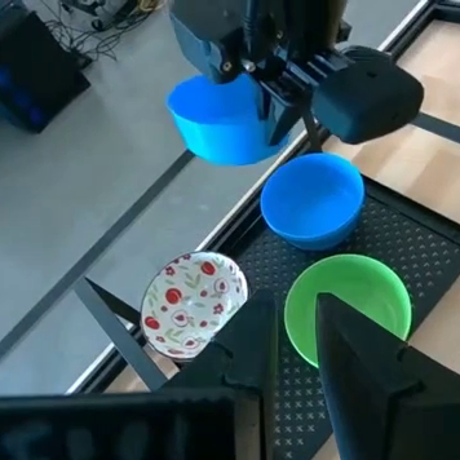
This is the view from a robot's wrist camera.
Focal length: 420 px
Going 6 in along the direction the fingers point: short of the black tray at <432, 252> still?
yes

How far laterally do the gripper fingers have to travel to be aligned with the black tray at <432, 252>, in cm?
17.6 right

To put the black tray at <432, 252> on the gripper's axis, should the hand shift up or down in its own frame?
down

